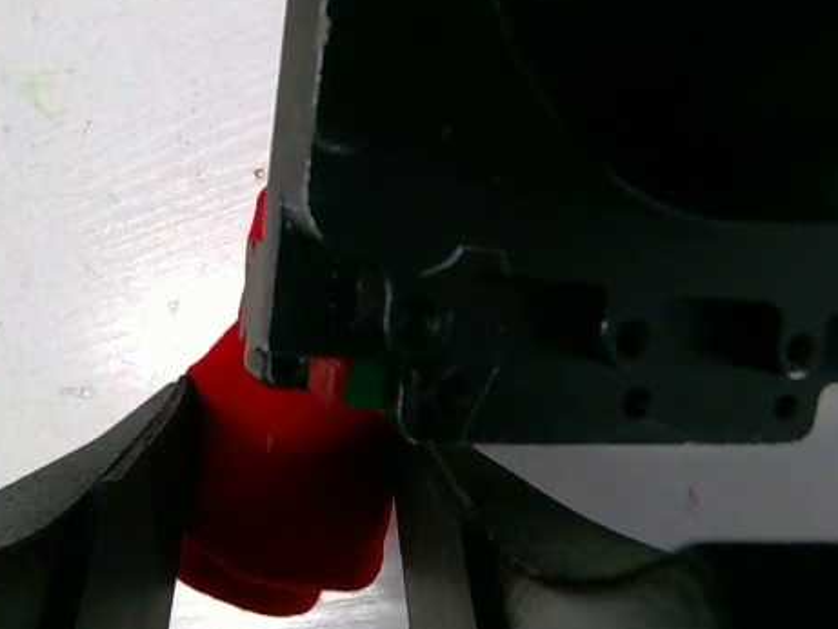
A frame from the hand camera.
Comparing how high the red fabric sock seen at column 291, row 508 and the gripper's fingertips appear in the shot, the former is lower.
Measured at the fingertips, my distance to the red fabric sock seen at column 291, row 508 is 2.6 cm.
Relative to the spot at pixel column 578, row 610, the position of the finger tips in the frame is higher.
